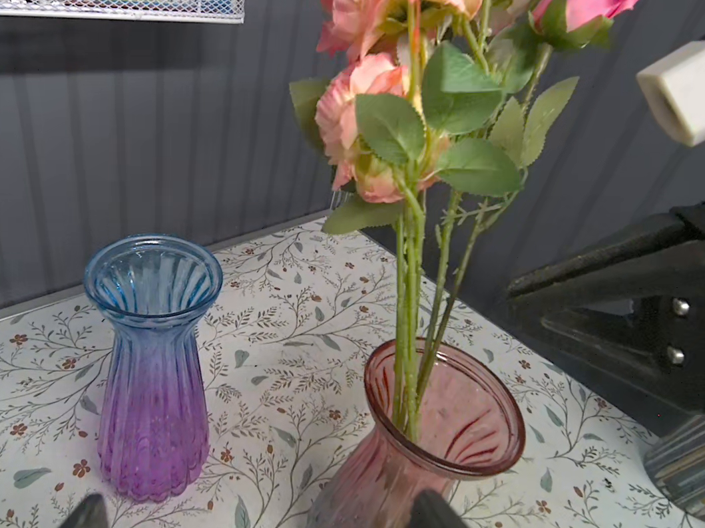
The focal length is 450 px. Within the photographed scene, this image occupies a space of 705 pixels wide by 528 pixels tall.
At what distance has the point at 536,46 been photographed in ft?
1.034

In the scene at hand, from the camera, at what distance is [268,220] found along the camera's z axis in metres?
0.858

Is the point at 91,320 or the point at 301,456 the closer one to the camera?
the point at 301,456

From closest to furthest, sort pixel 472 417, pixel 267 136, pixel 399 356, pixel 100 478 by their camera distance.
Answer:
pixel 399 356
pixel 472 417
pixel 100 478
pixel 267 136

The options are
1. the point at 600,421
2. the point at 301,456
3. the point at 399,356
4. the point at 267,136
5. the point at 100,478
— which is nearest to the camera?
the point at 399,356

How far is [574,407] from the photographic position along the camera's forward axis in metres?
0.663

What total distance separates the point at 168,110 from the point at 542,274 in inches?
20.46

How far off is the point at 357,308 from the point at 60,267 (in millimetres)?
443

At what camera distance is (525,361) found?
71.1 centimetres

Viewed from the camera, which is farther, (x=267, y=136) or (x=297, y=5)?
(x=267, y=136)

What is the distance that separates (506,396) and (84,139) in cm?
52.8

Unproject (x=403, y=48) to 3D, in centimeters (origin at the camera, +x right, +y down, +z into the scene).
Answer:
(2.3, -9.9, 22.9)

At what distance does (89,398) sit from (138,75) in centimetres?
37.5

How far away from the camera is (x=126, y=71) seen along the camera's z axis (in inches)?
20.19

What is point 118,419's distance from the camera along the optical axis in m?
0.340

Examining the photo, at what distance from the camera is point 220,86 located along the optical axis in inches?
24.69

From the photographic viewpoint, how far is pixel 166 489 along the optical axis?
14.83 inches

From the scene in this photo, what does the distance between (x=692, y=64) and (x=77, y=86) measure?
54.4 centimetres

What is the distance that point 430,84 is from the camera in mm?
217

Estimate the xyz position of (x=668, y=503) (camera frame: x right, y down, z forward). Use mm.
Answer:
(336, 246, 577)

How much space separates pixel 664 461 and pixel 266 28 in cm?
70.7

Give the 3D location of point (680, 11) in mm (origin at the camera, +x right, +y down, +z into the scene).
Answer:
(358, -267, 591)

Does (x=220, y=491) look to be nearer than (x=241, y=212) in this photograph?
Yes
